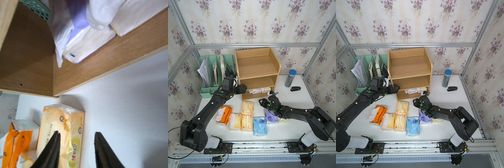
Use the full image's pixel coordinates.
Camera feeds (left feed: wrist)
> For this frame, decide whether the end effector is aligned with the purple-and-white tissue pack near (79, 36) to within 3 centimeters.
No.
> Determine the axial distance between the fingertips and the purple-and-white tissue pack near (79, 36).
0.099 meters.
